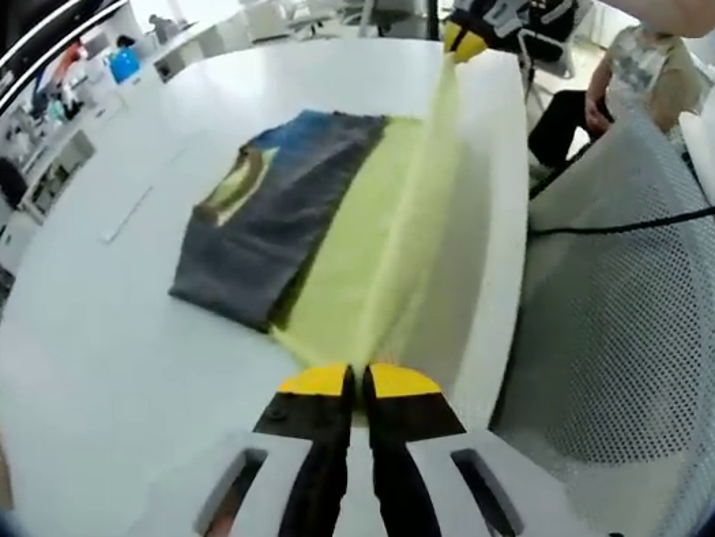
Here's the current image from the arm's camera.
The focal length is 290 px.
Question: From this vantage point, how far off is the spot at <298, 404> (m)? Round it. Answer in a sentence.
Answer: The spot at <298, 404> is at a depth of 0.08 meters.

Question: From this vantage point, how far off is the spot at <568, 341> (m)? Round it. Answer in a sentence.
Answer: The spot at <568, 341> is at a depth of 0.17 meters.

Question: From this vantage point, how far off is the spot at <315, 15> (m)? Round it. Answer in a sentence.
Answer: The spot at <315, 15> is at a depth of 2.26 meters.

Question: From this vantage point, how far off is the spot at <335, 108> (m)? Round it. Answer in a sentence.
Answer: The spot at <335, 108> is at a depth of 0.41 meters.

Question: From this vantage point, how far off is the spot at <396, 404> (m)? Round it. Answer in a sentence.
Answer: The spot at <396, 404> is at a depth of 0.08 meters.

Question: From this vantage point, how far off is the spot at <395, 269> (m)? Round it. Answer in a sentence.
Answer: The spot at <395, 269> is at a depth of 0.14 meters.

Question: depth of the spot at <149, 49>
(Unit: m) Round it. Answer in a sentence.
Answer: The z-distance from the camera to the spot at <149, 49> is 1.92 meters.

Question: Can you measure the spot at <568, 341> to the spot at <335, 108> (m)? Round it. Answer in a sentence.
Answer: Between the spot at <568, 341> and the spot at <335, 108>, the distance is 0.44 meters.

